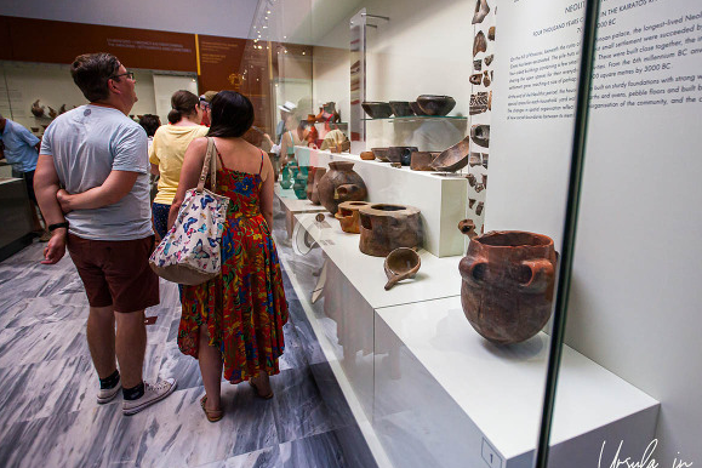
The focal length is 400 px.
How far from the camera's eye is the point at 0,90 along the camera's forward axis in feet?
11.1

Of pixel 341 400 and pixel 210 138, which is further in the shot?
pixel 341 400

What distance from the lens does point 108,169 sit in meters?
1.55

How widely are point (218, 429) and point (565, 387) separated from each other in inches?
56.5

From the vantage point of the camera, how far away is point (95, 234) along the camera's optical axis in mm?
1598

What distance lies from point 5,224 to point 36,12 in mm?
2134

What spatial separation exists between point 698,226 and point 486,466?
0.58 m

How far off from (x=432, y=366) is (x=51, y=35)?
4751mm

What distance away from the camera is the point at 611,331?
873 mm

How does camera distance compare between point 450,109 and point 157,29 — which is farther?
point 157,29

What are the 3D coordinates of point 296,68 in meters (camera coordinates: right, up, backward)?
(-0.47, 1.44, -3.55)

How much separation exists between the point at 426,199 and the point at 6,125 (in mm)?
3713

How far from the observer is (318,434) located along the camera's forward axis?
5.55ft

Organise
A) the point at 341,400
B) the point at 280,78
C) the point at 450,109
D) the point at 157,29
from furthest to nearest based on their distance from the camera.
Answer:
the point at 157,29
the point at 280,78
the point at 450,109
the point at 341,400

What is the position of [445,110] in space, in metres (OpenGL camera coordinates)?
(0.50, 0.65, -2.11)

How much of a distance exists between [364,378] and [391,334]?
423 mm

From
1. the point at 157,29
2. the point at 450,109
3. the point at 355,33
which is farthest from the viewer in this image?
the point at 157,29

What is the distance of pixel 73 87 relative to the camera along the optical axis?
3415 millimetres

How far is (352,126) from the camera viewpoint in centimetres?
328

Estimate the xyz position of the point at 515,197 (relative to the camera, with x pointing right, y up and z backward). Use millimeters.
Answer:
(408, 91, -988)

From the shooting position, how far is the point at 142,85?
3.41 metres

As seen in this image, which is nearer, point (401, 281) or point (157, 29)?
point (401, 281)

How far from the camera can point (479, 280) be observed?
3.12 feet
